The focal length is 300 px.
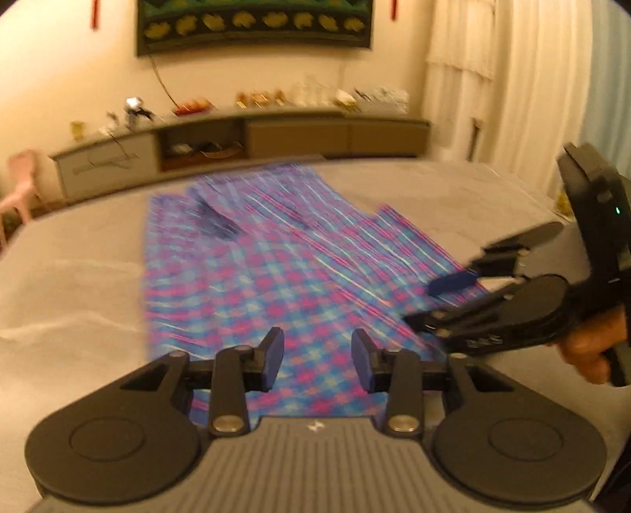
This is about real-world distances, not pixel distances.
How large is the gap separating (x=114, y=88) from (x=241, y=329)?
5.378 feet

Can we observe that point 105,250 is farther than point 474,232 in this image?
No

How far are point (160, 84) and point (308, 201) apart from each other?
55.48 inches

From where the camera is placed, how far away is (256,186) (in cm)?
42.5

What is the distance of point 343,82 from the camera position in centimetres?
152.9

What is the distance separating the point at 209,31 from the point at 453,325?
1605 mm

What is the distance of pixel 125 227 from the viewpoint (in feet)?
1.111

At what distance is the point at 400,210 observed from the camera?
0.413m

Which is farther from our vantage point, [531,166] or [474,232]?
[531,166]

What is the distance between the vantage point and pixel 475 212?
0.433 metres

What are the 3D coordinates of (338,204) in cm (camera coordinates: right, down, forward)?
(3.1, -7.1, 39.8)

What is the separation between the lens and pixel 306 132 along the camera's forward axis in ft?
4.469

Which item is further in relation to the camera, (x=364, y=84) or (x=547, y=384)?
(x=364, y=84)

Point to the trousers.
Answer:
(256,277)

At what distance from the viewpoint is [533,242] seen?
0.170 meters

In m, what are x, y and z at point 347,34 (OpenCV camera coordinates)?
(0.171, -1.236, 1.290)

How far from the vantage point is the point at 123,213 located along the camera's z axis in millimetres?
372

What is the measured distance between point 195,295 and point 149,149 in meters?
1.209
